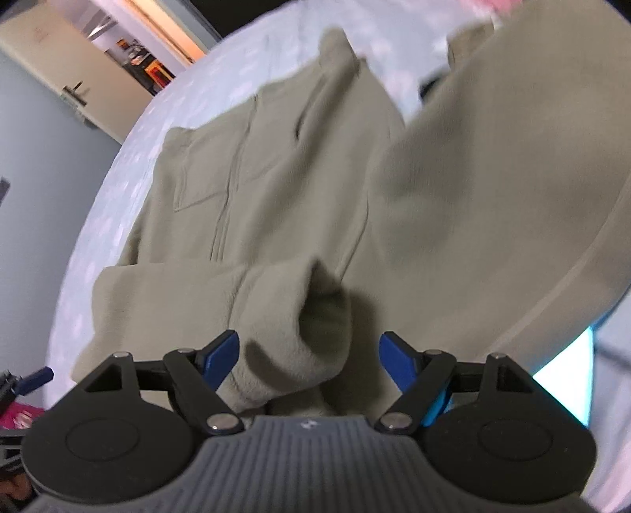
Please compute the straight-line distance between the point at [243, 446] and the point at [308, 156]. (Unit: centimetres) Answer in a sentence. The Euclidean distance from the point at [243, 446] to the point at [308, 156] measures 32.3 centimetres.
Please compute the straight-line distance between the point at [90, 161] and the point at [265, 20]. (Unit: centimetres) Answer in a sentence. The Euclidean distance from the point at [90, 161] to the point at [265, 20] measures 144.7 centimetres.
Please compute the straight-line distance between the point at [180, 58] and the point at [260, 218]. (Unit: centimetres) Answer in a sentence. The Euclidean distance from the point at [180, 58] to the point at [260, 218] measures 333.0 centimetres.
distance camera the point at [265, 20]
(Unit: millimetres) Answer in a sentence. The point at [265, 20] sits 920 millimetres from the camera.
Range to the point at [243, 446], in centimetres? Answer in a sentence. The camera sees the point at [243, 446] at a depth of 4.8 centimetres.
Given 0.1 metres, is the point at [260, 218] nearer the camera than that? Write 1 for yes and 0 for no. 0
